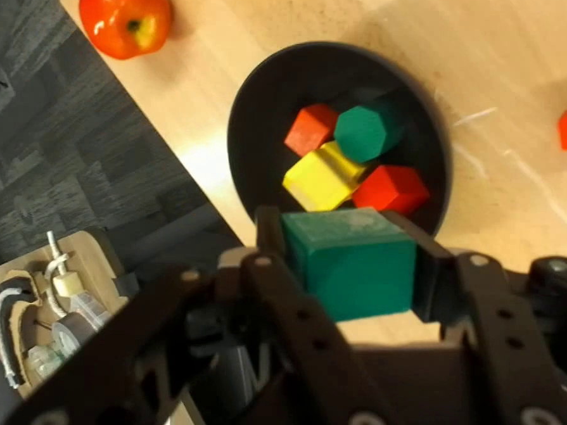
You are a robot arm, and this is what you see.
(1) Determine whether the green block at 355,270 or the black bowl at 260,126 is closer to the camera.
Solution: green block
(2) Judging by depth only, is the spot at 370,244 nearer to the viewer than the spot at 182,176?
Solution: yes
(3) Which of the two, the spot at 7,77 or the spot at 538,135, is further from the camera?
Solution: spot at 7,77
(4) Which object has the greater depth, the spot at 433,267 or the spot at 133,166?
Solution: spot at 133,166
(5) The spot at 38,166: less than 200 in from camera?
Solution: yes
